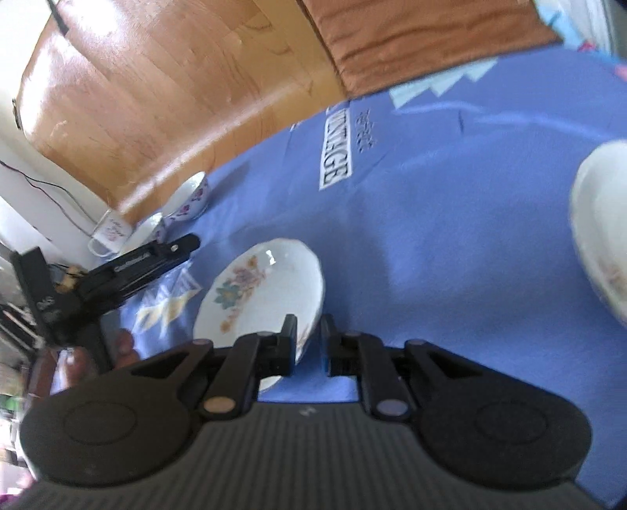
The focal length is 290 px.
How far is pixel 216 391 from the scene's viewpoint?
0.060 meters

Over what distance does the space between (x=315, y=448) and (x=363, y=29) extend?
1.579 feet

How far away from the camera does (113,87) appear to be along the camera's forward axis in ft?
1.434

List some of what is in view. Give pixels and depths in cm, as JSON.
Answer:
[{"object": "flowered plate", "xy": [261, 292], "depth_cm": 19.7}]

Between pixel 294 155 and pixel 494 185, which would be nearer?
pixel 494 185

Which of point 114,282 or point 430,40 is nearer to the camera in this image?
point 114,282

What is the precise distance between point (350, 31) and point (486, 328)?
435 mm

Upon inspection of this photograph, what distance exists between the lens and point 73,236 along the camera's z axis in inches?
28.56

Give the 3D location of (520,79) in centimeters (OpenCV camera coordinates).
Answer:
(22.7, -18.2, 20.4)

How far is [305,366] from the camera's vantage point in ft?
0.520

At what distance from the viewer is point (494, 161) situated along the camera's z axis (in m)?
0.170

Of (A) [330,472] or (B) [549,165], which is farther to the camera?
(B) [549,165]

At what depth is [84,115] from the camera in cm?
48.1

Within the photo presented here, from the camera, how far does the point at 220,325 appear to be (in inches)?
7.47

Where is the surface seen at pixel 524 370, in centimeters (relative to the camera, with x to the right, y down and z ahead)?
(10.2, 5.5, 9.8)

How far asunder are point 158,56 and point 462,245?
561mm

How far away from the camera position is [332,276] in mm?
197

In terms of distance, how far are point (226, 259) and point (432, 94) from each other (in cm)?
29.2
